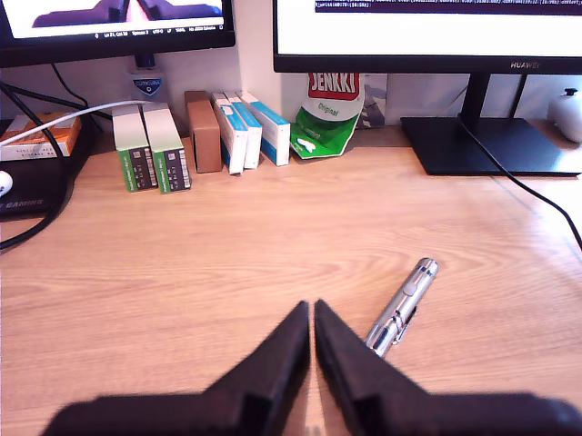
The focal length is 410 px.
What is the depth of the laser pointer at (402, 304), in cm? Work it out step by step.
True span ≈ 1.9 cm
Edge pixels: (392, 298), (414, 312)
Span in the image = sqrt((414 - 392)^2 + (312 - 298)^2) = 26 px
Depth = focal length * true span / span in the image = 410 * 1.9 / 26 = 30.0 cm
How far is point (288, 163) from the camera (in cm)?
51.3
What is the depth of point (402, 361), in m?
0.267
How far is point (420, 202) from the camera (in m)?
0.436
